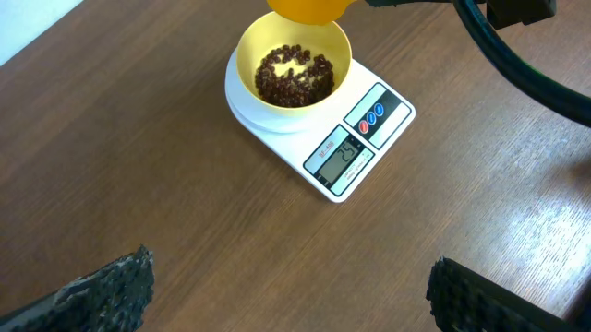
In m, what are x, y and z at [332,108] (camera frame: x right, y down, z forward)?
(0.043, -0.069, 0.354)

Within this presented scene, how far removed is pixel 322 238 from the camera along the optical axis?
34.1 centimetres

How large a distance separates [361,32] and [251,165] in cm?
23.7

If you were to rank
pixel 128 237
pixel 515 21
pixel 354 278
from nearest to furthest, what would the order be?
pixel 515 21, pixel 354 278, pixel 128 237

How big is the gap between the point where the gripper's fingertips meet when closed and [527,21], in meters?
0.186

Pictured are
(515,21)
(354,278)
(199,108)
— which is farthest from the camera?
(199,108)

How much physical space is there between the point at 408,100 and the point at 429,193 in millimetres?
121

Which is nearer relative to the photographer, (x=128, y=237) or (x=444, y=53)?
(x=128, y=237)

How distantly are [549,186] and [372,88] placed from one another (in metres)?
0.235

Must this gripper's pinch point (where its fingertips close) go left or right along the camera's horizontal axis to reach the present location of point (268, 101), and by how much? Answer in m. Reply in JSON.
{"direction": "left", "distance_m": 0.031}

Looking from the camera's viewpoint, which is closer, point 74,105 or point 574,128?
point 574,128

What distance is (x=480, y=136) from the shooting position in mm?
364

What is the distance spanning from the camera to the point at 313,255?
336mm

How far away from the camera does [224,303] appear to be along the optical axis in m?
0.327

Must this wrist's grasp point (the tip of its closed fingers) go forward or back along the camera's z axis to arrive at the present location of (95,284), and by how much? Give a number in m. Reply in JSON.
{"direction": "back", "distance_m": 0.025}

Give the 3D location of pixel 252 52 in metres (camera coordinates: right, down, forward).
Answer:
(-0.049, -0.129, 0.336)

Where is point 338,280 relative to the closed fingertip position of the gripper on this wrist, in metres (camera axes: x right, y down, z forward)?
(0.047, 0.092, 0.233)

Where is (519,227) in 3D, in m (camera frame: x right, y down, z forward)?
(0.252, 0.069, 0.335)

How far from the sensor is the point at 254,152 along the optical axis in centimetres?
37.2

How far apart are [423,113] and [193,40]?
1.076 ft

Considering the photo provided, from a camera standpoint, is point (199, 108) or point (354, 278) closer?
point (354, 278)

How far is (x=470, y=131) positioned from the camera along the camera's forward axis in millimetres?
367

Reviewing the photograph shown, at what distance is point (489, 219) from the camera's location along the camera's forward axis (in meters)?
0.339

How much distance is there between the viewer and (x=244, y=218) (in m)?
0.351

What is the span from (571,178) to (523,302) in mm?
391

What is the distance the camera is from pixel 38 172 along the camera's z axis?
377 mm

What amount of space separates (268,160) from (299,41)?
14.6 cm
